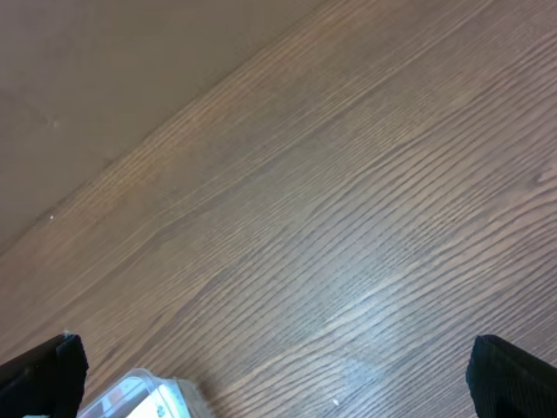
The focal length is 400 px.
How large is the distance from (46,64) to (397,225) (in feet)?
1.39

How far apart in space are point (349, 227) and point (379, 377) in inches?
6.36

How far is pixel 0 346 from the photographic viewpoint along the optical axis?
1.839 feet

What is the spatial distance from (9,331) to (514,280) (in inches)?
25.48

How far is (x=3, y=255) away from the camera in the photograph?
2.021ft

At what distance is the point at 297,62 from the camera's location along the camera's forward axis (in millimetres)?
564

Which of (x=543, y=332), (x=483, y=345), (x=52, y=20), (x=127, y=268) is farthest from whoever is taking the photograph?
(x=127, y=268)

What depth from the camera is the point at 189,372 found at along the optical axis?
46.6 cm

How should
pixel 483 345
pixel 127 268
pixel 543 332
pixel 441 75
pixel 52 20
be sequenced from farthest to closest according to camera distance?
pixel 127 268
pixel 441 75
pixel 52 20
pixel 543 332
pixel 483 345

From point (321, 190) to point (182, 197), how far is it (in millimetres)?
193

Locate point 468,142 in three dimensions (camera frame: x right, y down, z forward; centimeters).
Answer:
(21.3, -7.5, 45.6)

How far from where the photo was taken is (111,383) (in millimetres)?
491

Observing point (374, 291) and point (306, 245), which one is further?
point (306, 245)

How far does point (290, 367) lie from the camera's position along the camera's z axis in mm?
434

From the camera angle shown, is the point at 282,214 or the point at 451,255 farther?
the point at 282,214

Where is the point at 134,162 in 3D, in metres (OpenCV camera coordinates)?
(-0.214, -0.069, 0.596)

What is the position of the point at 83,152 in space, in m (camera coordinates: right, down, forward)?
(-0.274, -0.080, 0.560)

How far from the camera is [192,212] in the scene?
0.54 metres

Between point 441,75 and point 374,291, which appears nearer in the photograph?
point 374,291

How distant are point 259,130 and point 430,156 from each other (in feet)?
0.73

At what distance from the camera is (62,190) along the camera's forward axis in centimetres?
59.5

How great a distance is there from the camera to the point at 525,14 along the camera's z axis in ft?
1.60

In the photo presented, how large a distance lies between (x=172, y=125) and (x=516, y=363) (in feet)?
1.89
